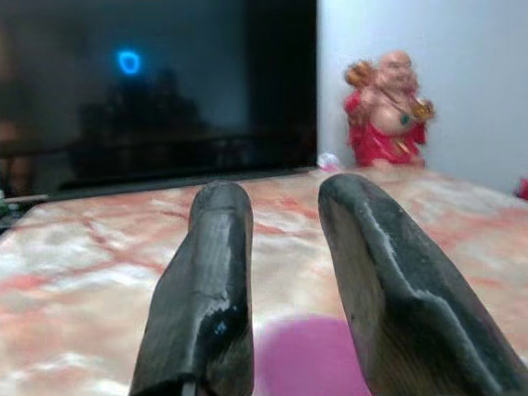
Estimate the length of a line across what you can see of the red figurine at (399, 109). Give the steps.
Actual size ≈ 29.3 cm
Edge pixels: (345, 109), (433, 109)
Size in the image = 433 − 345 = 88 px
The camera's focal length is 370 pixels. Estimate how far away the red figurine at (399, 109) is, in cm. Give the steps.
Depth = focal length × actual size / size in the image = 370 × 29.3 / 88 = 123.2 cm
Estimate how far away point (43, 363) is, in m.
0.307
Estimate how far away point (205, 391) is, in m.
0.069
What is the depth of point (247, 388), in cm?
8.2
